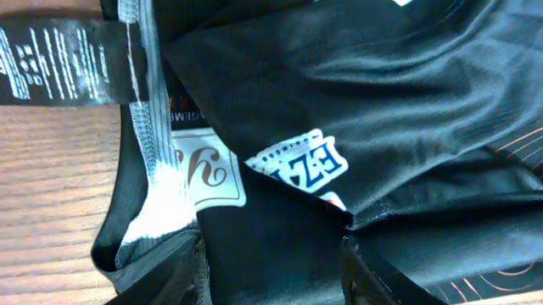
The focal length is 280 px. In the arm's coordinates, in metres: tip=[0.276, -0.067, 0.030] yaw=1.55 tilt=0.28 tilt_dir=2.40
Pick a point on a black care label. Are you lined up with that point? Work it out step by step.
Black care label: at (58, 63)
Going straight down, the gripper lands at: (261, 218)
Gap right in the image ≈ -0.073 m
Gap up in the image ≈ 0.061 m
Image right, in the arm's axes = (cos(yaw), sin(yaw)) = (cos(1.55), sin(1.55)) = (0.021, 1.000)
Image up, in the arm's axes = (-sin(yaw), cos(yaw)) = (-1.000, 0.021)
Move = gap right × image right + gap up × image up = -0.073 × (0.021, 1.000) + 0.061 × (-1.000, 0.021) = (-0.063, -0.072) m
Target = tip + move = (0.276, -0.067) + (-0.063, -0.072) = (0.213, -0.139) m
Distance to move = √((-0.063)² + (-0.072)²) = 0.096 m
Lined up (within 0.02 m)? 0.096 ≥ 0.02, so no
